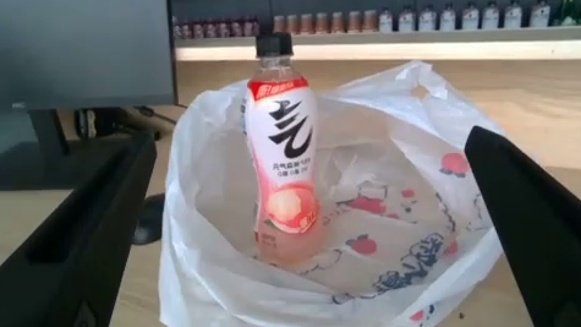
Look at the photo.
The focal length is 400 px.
| the bottle located at (285, 168) distance to camera (m) | 0.329 |
| larger camera distance the spot at pixel (537, 243) or the bag located at (261, 317) | bag located at (261, 317) |
| measured distance the bag located at (261, 317) to the bottle located at (285, 168) (m) | 0.117 |
| closer to viewer the spot at pixel (462, 88) vs the spot at pixel (318, 214) | spot at pixel (318, 214) |
| the spot at pixel (236, 0) or the spot at pixel (568, 233) farther away | spot at pixel (236, 0) |
| depth to the spot at pixel (466, 82) (m) | 0.515 |
